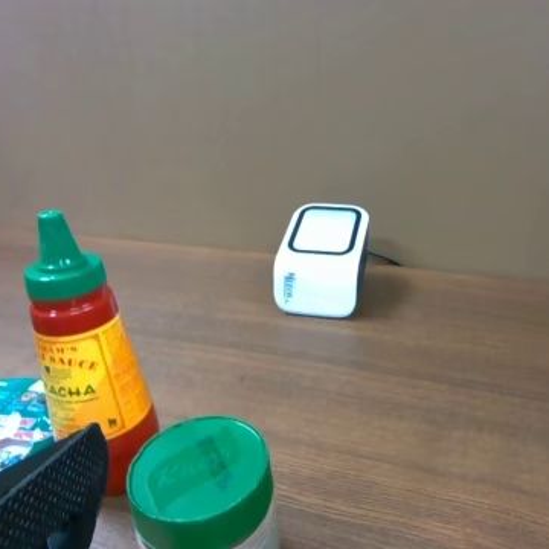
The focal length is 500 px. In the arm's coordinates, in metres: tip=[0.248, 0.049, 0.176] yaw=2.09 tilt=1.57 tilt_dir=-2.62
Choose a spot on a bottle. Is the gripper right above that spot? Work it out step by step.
Bottle: at (95, 383)
Spot straight below the gripper: below the image
Error right in the image ~ -0.145 m
Error up in the image ~ 0.157 m
Image right, in the arm's axes = (cos(yaw), sin(yaw)) = (cos(2.09), sin(2.09)) = (-0.496, 0.868)
Image up, in the arm's axes = (-sin(yaw), cos(yaw)) = (-0.868, -0.496)
Move = error right * image right + error up * image up = -0.145 * (-0.496, 0.868) + 0.157 * (-0.868, -0.496) = (-0.064, -0.204) m
New position = tip + move = (0.248, 0.049) + (-0.064, -0.204) = (0.184, -0.155) m
Length of the move = sqrt((-0.064)**2 + (-0.204)**2) = 0.214 m
Lined up (within 0.02 m)? 0.214 >= 0.02, so no
